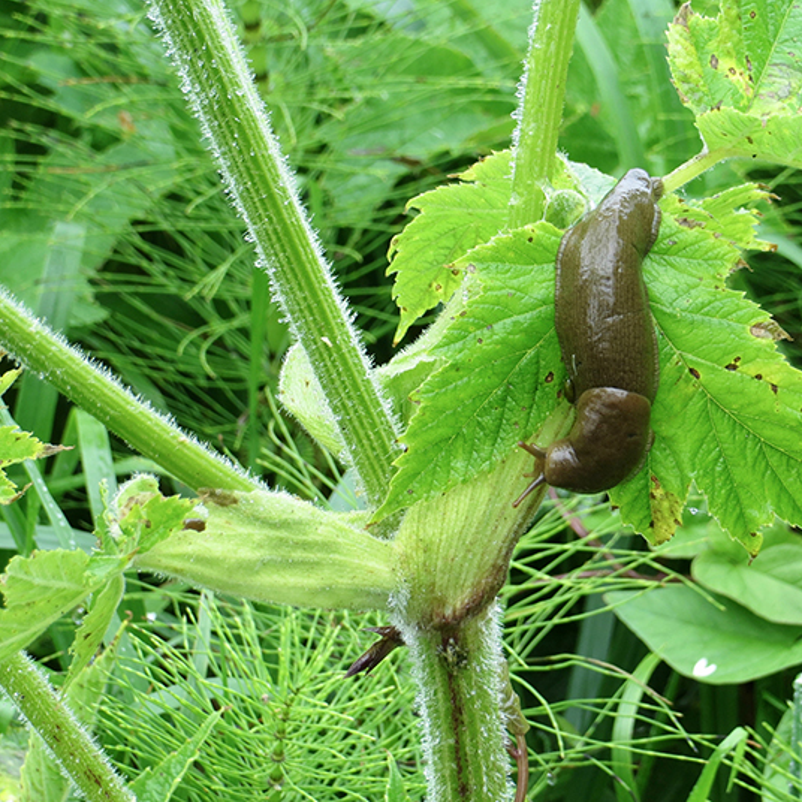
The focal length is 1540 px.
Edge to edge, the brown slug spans 0.035m.
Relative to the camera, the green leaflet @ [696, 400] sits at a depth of 0.551m.
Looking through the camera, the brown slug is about 0.540m away.
